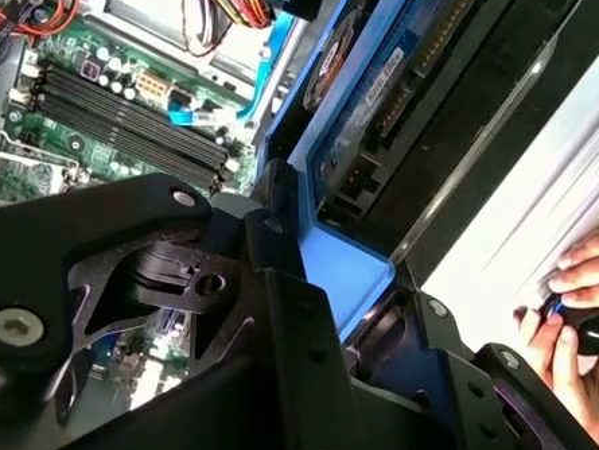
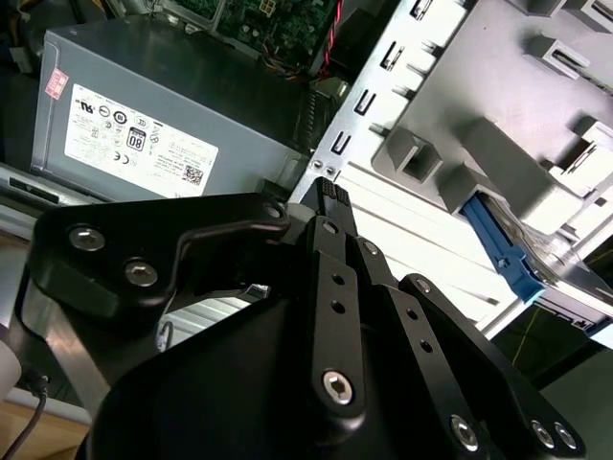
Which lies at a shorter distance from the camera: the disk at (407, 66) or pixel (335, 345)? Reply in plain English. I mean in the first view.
That would be pixel (335, 345).
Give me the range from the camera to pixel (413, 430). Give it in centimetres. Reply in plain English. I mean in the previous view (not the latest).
Looks like 8.6cm.
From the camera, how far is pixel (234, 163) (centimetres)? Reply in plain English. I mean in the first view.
Around 38.0cm.
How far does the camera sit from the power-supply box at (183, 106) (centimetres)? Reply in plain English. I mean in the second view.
It's 19.2cm away.
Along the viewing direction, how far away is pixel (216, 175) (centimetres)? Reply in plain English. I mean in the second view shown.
21.2cm from the camera.
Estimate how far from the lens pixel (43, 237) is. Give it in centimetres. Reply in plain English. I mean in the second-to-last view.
8.0cm.
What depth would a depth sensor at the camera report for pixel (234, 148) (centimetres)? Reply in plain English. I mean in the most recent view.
I'd say 20.3cm.
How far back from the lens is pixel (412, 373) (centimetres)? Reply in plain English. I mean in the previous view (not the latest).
It's about 10.7cm away.
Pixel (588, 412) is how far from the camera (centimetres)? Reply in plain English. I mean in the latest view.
About 157.9cm.
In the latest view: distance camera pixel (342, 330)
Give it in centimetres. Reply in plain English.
The camera is 7.7cm from pixel (342, 330).
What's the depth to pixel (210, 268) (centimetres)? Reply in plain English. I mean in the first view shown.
That's 10.6cm.
